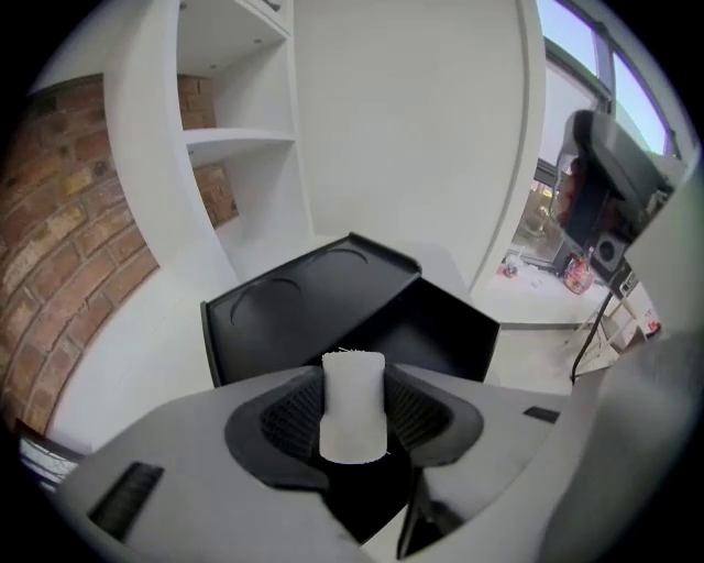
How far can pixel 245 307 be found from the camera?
0.17 meters

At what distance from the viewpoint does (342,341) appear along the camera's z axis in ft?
0.50

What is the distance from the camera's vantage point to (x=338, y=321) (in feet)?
0.53

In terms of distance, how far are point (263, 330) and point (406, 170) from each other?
67.5cm

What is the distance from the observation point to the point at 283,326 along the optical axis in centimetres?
15.8

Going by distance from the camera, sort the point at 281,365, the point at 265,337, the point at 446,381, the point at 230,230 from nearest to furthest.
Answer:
the point at 446,381
the point at 281,365
the point at 265,337
the point at 230,230

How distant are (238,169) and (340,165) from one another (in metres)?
0.37

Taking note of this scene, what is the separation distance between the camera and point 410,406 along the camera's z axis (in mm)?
76

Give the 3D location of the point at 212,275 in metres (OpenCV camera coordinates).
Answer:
(-0.183, -0.008, 0.180)

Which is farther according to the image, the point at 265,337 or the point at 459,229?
the point at 459,229

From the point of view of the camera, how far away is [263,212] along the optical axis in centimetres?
40.3

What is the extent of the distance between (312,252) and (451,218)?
2.145 ft

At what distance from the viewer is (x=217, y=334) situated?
5.62 inches

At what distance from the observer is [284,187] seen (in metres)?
0.35

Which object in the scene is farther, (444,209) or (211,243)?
(444,209)

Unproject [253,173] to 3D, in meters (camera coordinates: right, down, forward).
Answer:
(-0.247, -0.272, 0.335)

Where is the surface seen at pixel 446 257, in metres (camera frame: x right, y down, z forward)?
(0.225, -0.058, 0.365)

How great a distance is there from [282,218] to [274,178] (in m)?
0.10

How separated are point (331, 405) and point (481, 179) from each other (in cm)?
82.4

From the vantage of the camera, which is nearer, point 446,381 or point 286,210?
point 446,381

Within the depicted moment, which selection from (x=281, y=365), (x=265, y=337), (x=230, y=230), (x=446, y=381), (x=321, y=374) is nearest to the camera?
(x=446, y=381)

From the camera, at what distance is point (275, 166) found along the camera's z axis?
12.66 inches

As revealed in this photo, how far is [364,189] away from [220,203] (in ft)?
1.72
